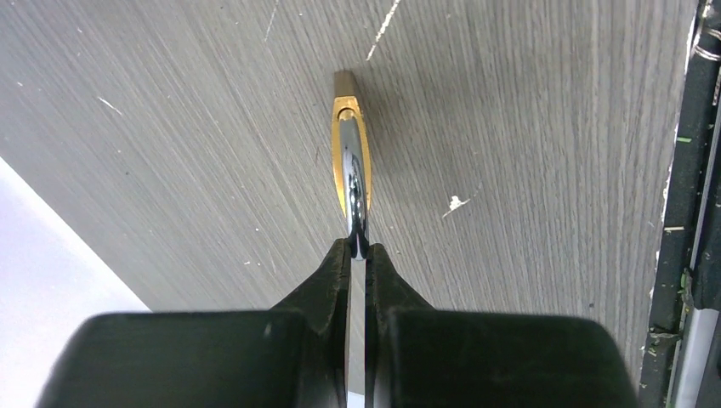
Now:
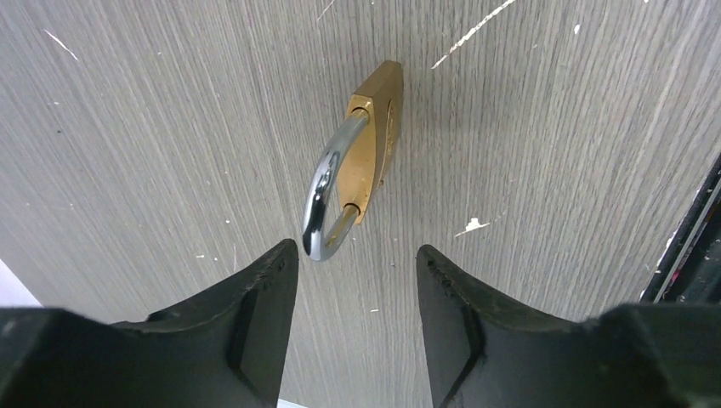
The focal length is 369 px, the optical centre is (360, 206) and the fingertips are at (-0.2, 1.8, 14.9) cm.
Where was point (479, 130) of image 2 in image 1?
[428, 108]
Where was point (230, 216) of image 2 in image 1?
[257, 224]
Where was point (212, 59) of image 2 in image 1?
[204, 93]
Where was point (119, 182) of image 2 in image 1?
[174, 207]
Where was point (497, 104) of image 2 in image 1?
[435, 79]
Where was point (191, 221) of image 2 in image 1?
[232, 233]
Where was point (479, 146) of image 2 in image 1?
[433, 124]
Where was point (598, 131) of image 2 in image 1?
[541, 85]
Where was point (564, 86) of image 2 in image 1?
[490, 48]
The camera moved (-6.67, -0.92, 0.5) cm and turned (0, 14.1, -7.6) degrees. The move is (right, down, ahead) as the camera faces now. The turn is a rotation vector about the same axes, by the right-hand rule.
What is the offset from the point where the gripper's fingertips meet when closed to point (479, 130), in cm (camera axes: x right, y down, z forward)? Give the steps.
Match in image 1: (428, 108)
Lens distortion: small
Without the rotation = (428, 108) rotated by (0, -14.1, 7.6) degrees = (349, 114)
Disparity in x = 349 - 479 = -130 px
Pixels from centre = 349 - 360 = -11 px
Depth = (focal length · move right - pixels from centre · move ahead) / disparity = (369 · (-6.67) - (-11) · 0.5) / (-130) = (-2461.23 - (-5.5)) / (-130) = -2455.73 / (-130) = 18.9 cm
Right of the camera = (x - centre x) · depth / focal length = (479 - 360) · 18.9 / 369 = 6.1 cm
Down from the camera = (y - centre y) · depth / focal length = (130 - 206) · 18.9 / 369 = -3.9 cm
Offset = (right, down, depth) - fingertips = (6.1, -3.9, 18.9) - (-0.2, 1.8, 14.9) = (6.3, -5.7, 4.0) cm
Would the fingertips close on that exact spot? no
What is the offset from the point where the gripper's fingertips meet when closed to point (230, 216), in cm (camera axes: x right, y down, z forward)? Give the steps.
Match in image 1: (257, 224)
Lens distortion: small
Without the rotation = (257, 224) rotated by (0, -14.1, 7.6) degrees = (148, 204)
Disparity in x = 148 - 230 = -82 px
Pixels from centre = 148 - 360 = -212 px
Depth = (focal length · move right - pixels from centre · move ahead) / disparity = (369 · (-6.67) - (-212) · 0.5) / (-82) = (-2461.23 - (-106)) / (-82) = -2355.23 / (-82) = 28.7 cm
Right of the camera = (x - centre x) · depth / focal length = (230 - 360) · 28.7 / 369 = -10.1 cm
Down from the camera = (y - centre y) · depth / focal length = (216 - 206) · 28.7 / 369 = 0.8 cm
Offset = (right, down, depth) - fingertips = (-10.1, 0.8, 28.7) - (-0.2, 1.8, 14.9) = (-9.9, -1.0, 13.8) cm
Would the fingertips close on that exact spot? no
